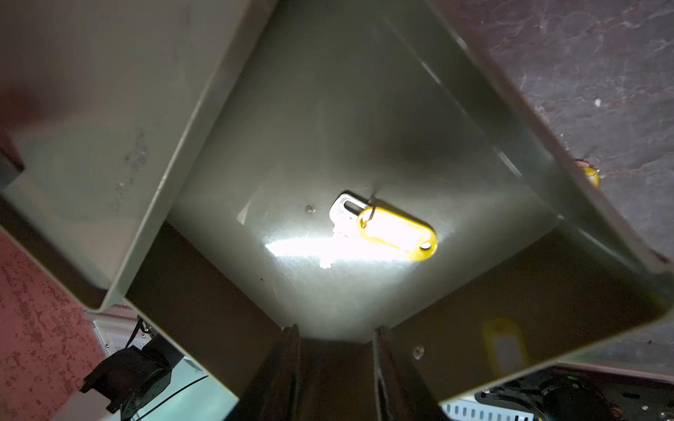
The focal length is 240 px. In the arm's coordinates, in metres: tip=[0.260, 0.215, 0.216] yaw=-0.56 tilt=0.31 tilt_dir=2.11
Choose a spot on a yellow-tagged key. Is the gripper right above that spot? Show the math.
Yellow-tagged key: at (384, 227)
Spot straight below the gripper: (362, 257)
Offset right in the picture ≈ 0.014 m
Offset up in the picture ≈ 0.023 m
Picture right, in the arm's axes = (cos(yaw), sin(yaw)) = (cos(-0.56), sin(-0.56)) = (0.847, -0.531)
Picture up, in the arm's axes = (-sin(yaw), cos(yaw)) = (0.531, 0.847)
Move = offset right × picture right + offset up × picture up = 0.014 × (0.847, -0.531) + 0.023 × (0.531, 0.847) = (0.024, 0.012) m
Goal = tip + move = (0.260, 0.215) + (0.024, 0.012) = (0.284, 0.227) m
Length of the move = √(0.024² + 0.012²) = 0.027 m
Lined up (within 0.02 m)? 0.027 ≥ 0.02, so no
